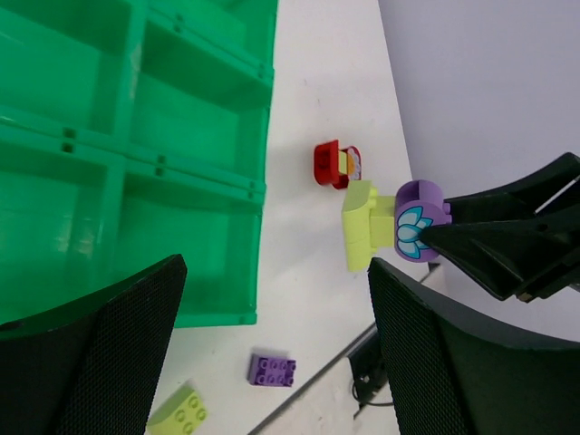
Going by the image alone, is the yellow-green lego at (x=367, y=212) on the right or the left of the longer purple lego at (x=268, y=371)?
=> right
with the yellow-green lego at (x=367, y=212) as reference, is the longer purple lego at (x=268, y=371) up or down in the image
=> down
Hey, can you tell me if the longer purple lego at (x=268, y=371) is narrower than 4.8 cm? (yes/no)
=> Yes.
